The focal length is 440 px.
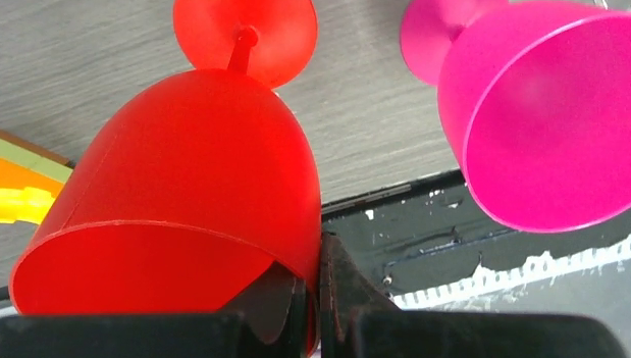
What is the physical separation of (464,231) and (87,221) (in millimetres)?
337

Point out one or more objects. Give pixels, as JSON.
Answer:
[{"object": "red wine glass", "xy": [183, 162]}]

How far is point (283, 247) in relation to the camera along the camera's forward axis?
10.1 centimetres

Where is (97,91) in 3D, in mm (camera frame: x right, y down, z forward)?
(-155, -62, 314)

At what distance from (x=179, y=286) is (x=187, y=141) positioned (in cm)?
6.9

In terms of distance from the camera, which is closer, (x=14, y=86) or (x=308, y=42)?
(x=308, y=42)

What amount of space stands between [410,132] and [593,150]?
151 mm

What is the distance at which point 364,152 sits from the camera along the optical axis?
1.117 ft

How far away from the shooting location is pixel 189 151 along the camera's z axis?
0.107m

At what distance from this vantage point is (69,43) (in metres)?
0.297

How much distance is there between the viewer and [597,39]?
17.9cm

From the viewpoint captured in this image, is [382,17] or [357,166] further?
[357,166]

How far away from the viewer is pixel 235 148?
11.2 cm

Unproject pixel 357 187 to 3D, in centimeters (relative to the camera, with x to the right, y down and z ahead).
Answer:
(3.4, 0.7, 35.6)

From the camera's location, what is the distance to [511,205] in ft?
0.596

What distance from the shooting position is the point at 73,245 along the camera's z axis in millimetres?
132

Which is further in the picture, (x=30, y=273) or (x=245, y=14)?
(x=245, y=14)

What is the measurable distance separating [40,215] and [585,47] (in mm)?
347
